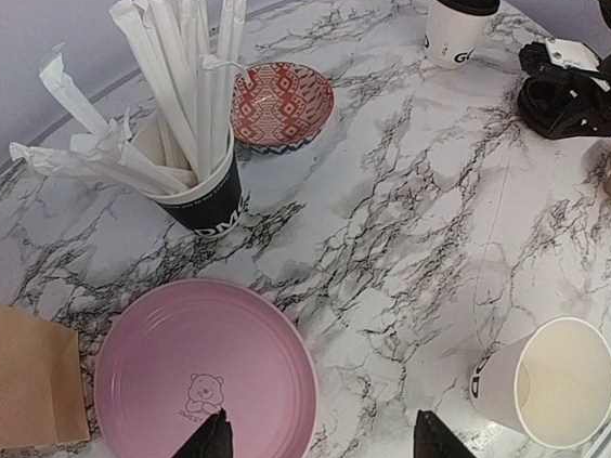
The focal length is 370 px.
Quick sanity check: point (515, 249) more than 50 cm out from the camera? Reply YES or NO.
NO
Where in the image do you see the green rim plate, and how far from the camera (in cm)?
Green rim plate not found
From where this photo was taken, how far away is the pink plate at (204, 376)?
Around 29.1 cm
